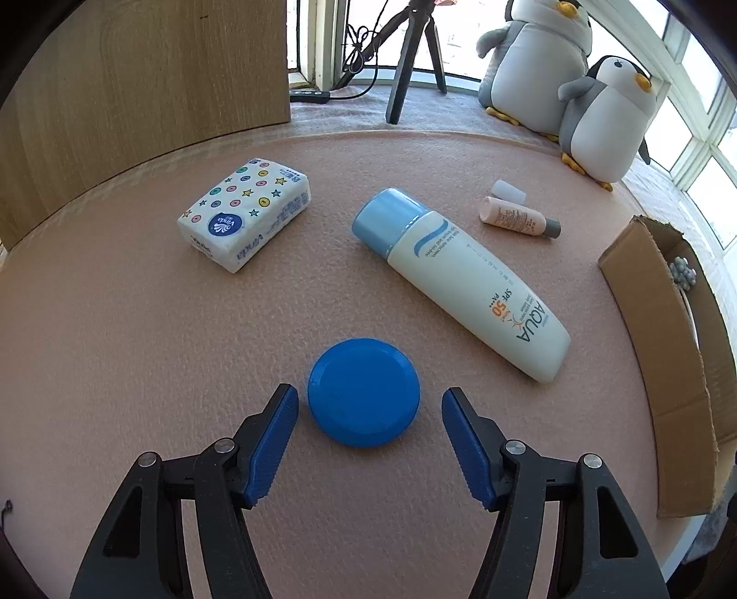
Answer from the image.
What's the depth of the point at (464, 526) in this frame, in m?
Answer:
Its depth is about 0.104 m.
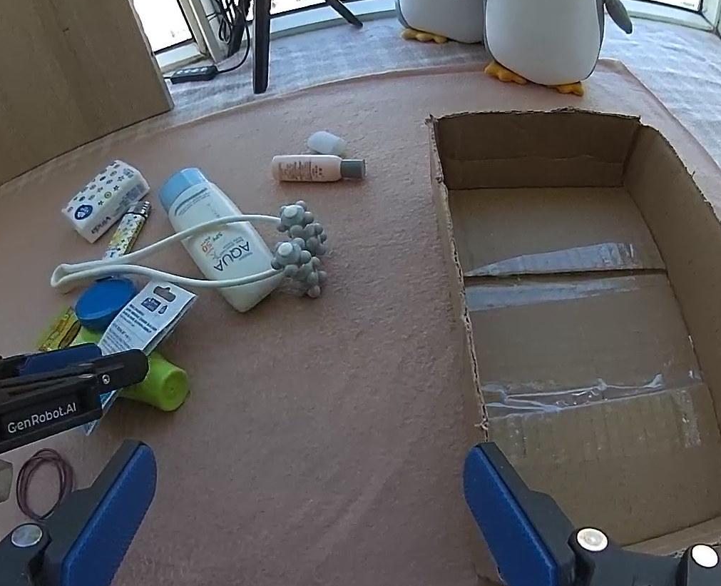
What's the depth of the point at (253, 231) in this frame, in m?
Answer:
Its depth is about 0.289 m.
